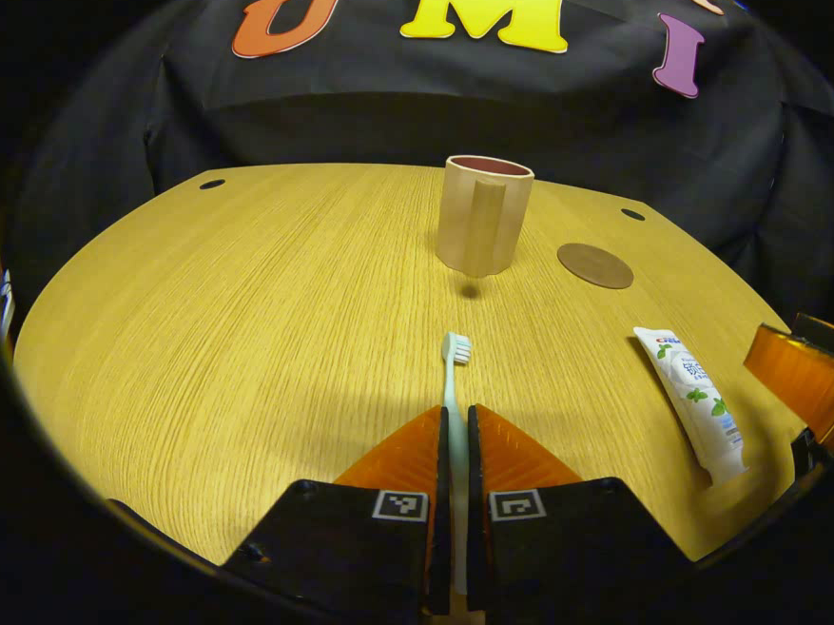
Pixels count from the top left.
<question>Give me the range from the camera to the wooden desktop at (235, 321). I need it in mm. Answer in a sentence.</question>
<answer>From where the picture was taken, the wooden desktop at (235, 321) is about 172 millimetres away.</answer>
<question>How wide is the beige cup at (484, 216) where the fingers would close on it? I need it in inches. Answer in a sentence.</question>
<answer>A grasp on the beige cup at (484, 216) requires a jaw opening of about 2.7 inches.</answer>
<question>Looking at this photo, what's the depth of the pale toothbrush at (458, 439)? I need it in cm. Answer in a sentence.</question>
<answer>Measured from the camera, the pale toothbrush at (458, 439) is 12.4 centimetres away.</answer>
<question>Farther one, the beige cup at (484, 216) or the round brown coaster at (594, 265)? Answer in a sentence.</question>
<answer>Checking the beige cup at (484, 216) against the round brown coaster at (594, 265), the farther from the camera turns out to be the round brown coaster.</answer>
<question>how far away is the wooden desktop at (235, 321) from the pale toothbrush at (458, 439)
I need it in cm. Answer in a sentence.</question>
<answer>The pale toothbrush at (458, 439) and the wooden desktop at (235, 321) are 17.4 centimetres apart.</answer>
